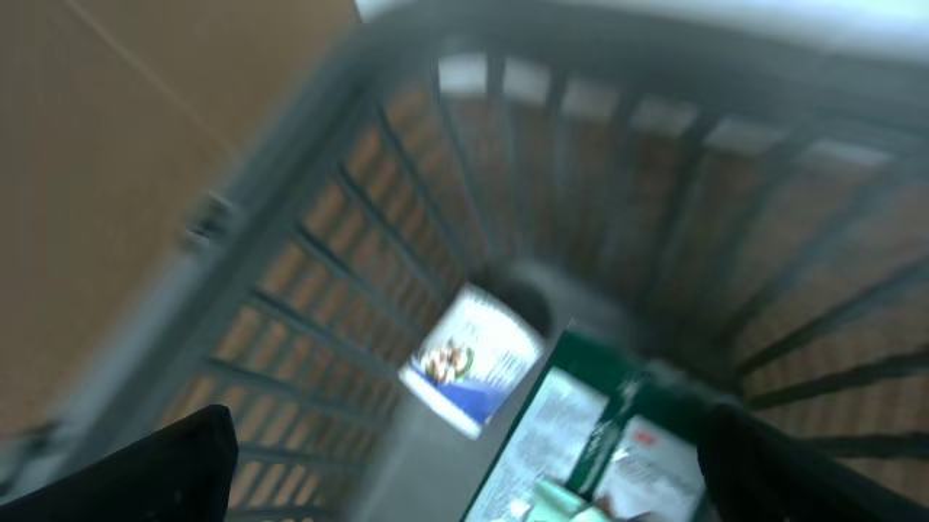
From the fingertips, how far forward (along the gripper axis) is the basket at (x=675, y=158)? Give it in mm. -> 156 millimetres along the approach axis.
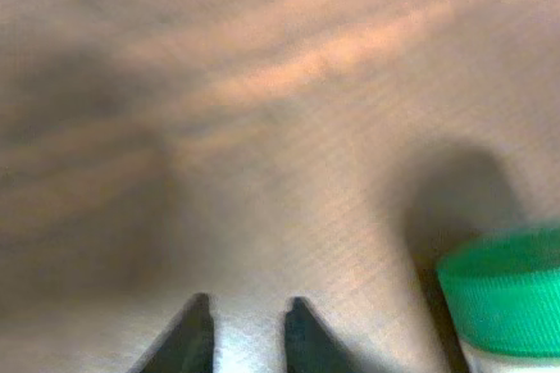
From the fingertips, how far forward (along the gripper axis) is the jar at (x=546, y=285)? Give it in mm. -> 18 millimetres along the approach axis.
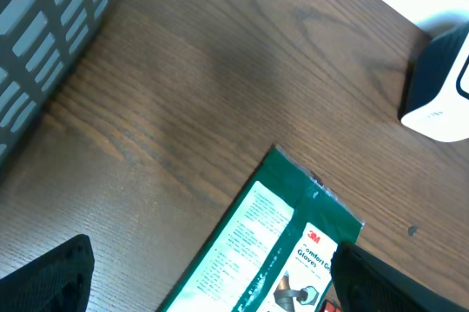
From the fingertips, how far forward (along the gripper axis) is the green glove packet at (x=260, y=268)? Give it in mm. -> 124 millimetres along the approach axis.
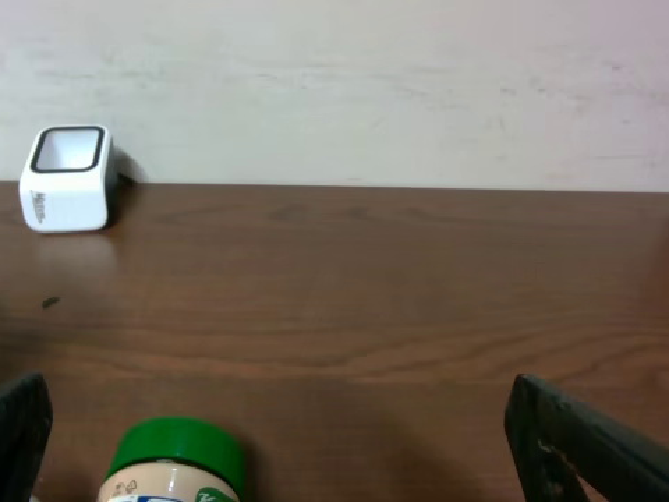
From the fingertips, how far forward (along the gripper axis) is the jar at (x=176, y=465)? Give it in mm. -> 65 millimetres along the approach axis.
